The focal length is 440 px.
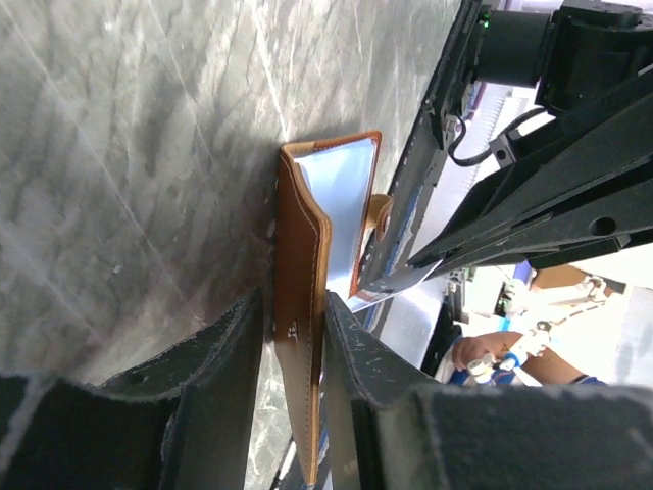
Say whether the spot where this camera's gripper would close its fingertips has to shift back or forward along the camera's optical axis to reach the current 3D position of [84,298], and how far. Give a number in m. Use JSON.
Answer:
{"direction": "back", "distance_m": 0.031}

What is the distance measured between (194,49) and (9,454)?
0.124 metres

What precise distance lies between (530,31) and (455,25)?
0.065m

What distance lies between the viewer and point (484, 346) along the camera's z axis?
1165 millimetres

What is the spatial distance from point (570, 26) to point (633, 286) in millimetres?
2490

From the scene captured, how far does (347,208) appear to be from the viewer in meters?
0.231

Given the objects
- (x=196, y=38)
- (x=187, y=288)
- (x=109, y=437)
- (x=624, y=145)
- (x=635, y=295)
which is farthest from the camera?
(x=635, y=295)

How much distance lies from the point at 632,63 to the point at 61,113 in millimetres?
401

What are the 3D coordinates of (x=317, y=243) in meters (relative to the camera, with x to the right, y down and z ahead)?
(-0.003, 0.000, 0.145)

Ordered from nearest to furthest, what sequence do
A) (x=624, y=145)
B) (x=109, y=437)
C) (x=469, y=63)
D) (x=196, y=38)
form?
(x=109, y=437), (x=196, y=38), (x=624, y=145), (x=469, y=63)

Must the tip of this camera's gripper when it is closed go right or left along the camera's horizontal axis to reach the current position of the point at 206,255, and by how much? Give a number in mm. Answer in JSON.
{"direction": "left", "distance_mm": 32}

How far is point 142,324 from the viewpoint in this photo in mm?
140

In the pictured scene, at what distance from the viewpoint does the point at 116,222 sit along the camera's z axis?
0.396ft

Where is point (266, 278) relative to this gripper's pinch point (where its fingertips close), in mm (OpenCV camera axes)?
(-16, -3, 58)

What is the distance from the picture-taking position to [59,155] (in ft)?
0.330

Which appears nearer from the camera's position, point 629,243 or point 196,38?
point 196,38

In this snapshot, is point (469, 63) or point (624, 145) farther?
point (469, 63)

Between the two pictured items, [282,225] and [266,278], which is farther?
[266,278]

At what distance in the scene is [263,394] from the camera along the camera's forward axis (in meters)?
0.240

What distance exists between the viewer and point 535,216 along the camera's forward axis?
201 mm

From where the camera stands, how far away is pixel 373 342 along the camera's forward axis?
0.097 m

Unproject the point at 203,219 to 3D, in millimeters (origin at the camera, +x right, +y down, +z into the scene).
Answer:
(-44, -9, 154)

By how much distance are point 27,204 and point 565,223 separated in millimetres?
198

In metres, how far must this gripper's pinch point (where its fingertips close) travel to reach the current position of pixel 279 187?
0.058

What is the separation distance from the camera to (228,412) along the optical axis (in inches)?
3.13

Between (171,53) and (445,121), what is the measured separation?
31.9 cm

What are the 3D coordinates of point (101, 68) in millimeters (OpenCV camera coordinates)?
(-55, -43, 104)
